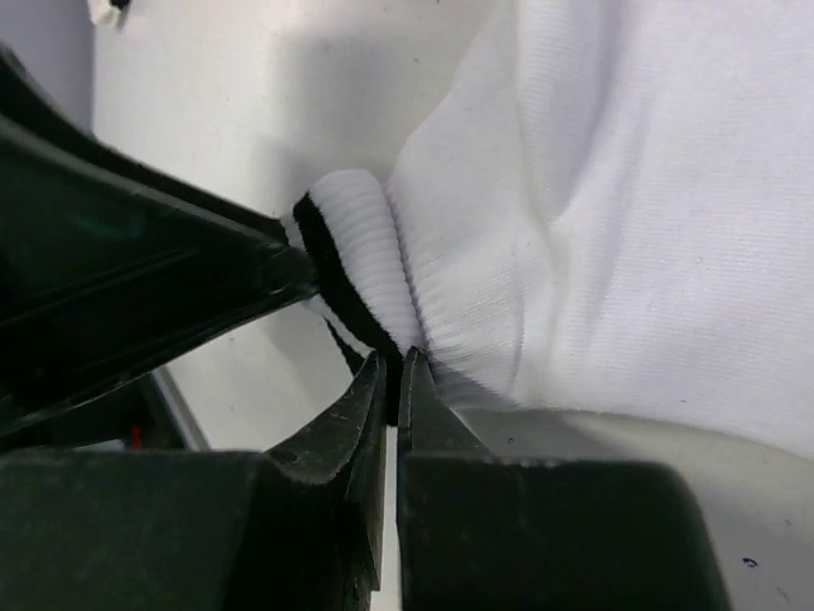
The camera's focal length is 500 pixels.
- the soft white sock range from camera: 10.8 cm
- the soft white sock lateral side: right
